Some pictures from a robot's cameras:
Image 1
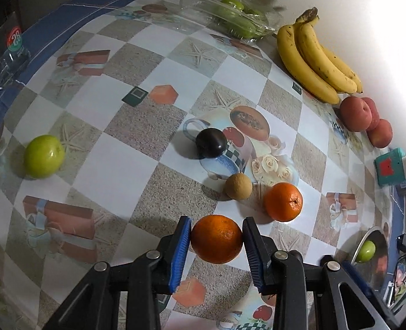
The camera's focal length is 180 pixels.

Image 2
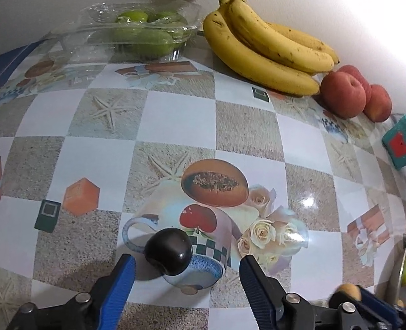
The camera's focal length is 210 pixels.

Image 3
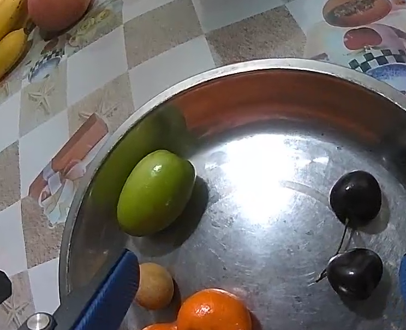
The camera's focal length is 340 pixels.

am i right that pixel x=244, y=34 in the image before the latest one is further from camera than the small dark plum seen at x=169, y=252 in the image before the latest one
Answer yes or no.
Yes.

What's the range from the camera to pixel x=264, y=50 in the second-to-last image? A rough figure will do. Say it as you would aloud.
Twenty-one centimetres.

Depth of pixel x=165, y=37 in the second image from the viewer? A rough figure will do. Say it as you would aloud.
Twenty centimetres.

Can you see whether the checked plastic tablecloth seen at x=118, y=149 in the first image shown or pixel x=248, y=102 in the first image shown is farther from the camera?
Pixel x=248, y=102 in the first image shown.

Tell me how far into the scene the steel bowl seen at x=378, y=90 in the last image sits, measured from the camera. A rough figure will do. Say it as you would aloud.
Fifteen centimetres.

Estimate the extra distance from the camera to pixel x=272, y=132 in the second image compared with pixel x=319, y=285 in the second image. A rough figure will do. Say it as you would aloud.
Six centimetres.

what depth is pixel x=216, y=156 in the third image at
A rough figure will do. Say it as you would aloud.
Twenty-one centimetres.

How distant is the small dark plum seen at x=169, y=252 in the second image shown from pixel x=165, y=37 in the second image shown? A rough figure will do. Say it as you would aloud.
Twenty-three centimetres.

